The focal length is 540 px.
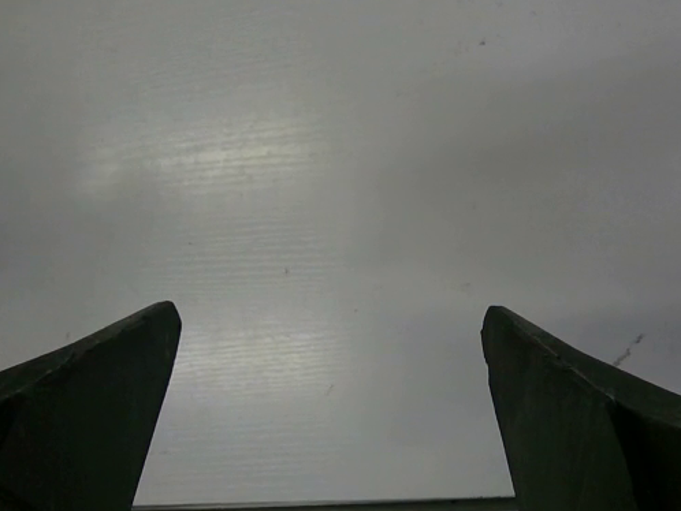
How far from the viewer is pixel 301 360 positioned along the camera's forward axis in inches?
12.24

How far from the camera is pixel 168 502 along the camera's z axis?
331 millimetres

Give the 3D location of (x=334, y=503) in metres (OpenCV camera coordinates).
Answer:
(-0.004, 0.146, 0.316)

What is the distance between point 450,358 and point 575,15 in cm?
19.3

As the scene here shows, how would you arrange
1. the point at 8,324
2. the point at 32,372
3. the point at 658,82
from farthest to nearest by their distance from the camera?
the point at 8,324
the point at 658,82
the point at 32,372

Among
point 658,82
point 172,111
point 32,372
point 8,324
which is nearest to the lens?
point 32,372

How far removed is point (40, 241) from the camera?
0.331 m

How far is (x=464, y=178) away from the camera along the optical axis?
0.289 metres

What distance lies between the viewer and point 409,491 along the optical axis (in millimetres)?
307

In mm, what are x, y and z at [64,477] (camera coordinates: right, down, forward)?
(-47, 38, 92)

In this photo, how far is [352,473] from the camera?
0.311 meters

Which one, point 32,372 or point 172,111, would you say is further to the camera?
point 172,111

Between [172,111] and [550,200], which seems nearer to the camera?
[550,200]

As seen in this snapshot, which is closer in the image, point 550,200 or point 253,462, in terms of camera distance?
point 550,200

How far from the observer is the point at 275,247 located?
308mm

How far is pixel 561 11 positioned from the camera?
0.275 metres

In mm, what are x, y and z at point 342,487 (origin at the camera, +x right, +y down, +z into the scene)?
(1, 135, 313)

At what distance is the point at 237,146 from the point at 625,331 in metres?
0.235

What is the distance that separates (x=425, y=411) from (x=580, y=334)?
0.094 m

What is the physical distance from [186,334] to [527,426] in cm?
24.7

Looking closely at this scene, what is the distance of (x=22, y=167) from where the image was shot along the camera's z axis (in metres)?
0.329

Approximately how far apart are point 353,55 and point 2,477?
265mm

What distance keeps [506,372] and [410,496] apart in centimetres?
21.3
